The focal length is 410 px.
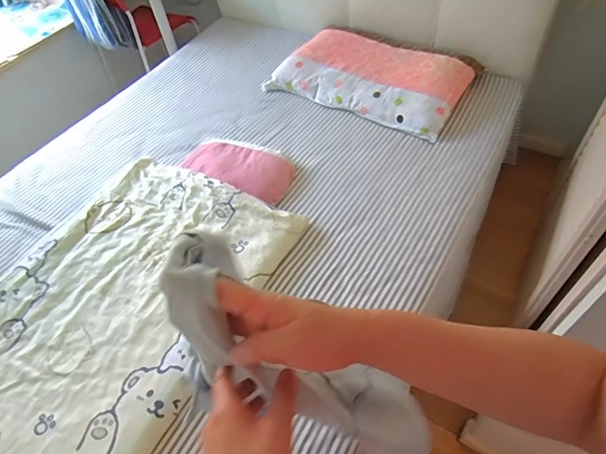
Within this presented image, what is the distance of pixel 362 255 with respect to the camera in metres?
1.135

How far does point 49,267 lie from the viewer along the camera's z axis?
3.905 feet

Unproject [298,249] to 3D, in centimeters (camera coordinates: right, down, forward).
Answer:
(-1.2, 6.4, 117.5)

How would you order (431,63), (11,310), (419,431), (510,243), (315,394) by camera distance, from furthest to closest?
(510,243) > (431,63) > (11,310) > (419,431) > (315,394)

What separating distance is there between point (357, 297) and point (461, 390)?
2.369ft

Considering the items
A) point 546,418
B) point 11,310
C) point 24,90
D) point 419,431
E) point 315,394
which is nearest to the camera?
point 546,418

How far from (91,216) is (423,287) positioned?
1.007 metres

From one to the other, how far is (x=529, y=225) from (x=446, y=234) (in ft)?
2.850

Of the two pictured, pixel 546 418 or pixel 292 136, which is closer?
pixel 546 418

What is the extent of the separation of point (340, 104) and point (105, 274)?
39.04 inches

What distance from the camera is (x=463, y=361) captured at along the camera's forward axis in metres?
0.349

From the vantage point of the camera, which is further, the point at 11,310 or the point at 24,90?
the point at 24,90

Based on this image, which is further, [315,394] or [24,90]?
[24,90]

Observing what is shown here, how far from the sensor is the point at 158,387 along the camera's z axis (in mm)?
945

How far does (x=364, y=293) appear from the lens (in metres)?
1.089

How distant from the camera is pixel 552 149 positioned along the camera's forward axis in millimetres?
1997

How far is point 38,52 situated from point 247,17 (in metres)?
1.043

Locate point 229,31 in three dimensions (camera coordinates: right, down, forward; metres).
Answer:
(-0.356, -0.957, 2.043)

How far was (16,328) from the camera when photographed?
109.3 centimetres

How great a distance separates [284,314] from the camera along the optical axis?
31.1 cm

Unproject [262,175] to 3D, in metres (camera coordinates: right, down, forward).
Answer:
(-0.126, -0.166, 1.325)

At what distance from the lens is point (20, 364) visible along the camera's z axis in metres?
1.040

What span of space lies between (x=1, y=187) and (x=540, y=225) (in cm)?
213.4
